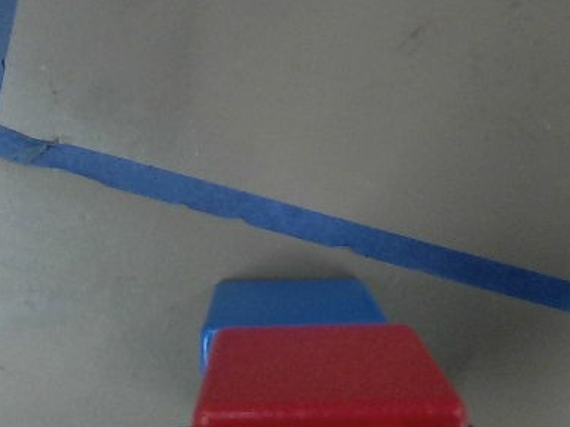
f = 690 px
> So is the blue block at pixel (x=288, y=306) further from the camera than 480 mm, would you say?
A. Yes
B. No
B
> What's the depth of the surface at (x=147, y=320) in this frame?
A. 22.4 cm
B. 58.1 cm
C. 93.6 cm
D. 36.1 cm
A
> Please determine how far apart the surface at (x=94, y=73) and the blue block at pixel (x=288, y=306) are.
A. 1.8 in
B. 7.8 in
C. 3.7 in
C
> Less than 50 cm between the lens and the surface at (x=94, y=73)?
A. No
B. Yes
B
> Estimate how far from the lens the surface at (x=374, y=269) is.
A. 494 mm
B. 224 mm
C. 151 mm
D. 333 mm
B
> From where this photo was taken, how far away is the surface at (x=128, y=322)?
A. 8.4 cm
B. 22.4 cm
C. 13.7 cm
B
